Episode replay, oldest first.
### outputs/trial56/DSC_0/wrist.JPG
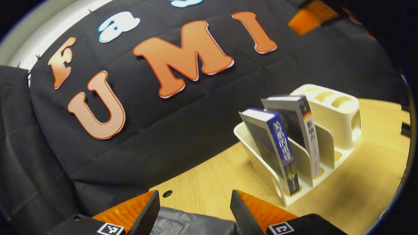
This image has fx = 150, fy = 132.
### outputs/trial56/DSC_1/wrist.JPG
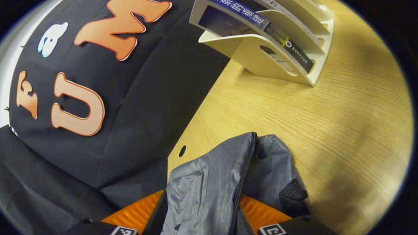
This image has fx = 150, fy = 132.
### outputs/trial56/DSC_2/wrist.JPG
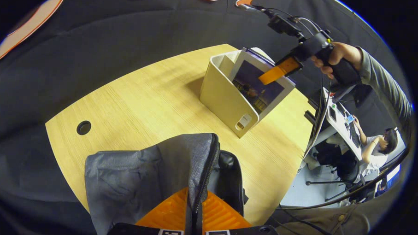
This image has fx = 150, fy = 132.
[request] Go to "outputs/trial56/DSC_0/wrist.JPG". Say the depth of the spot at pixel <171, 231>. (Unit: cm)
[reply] 30.3 centimetres.
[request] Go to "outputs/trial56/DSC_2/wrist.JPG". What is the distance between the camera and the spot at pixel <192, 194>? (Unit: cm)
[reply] 10.9 centimetres.
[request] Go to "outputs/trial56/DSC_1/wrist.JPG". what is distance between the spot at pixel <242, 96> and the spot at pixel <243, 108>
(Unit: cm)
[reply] 6.0 centimetres.
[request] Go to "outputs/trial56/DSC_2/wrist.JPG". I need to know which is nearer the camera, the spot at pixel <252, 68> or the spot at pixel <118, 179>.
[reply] The spot at pixel <118, 179>.
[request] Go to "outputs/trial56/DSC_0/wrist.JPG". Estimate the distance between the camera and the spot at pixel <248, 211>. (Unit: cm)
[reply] 9.4 centimetres.
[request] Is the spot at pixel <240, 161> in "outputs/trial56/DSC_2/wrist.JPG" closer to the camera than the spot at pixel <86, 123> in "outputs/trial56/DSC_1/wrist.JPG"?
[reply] Yes.
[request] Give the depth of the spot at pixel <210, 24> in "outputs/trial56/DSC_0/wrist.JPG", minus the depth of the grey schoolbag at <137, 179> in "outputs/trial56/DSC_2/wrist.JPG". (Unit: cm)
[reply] 27.5 centimetres.
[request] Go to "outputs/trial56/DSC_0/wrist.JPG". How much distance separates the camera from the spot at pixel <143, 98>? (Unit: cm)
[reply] 60.1 centimetres.
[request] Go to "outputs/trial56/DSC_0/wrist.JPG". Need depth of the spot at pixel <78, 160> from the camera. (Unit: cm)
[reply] 55.8 centimetres.
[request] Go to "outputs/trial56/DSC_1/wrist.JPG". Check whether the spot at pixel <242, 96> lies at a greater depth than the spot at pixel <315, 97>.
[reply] Yes.
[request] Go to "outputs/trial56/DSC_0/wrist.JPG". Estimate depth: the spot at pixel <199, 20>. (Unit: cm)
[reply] 57.1 centimetres.
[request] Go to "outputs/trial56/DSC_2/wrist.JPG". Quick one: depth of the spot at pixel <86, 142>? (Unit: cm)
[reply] 34.0 centimetres.
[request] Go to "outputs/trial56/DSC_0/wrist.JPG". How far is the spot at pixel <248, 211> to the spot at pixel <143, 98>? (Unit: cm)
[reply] 62.6 centimetres.
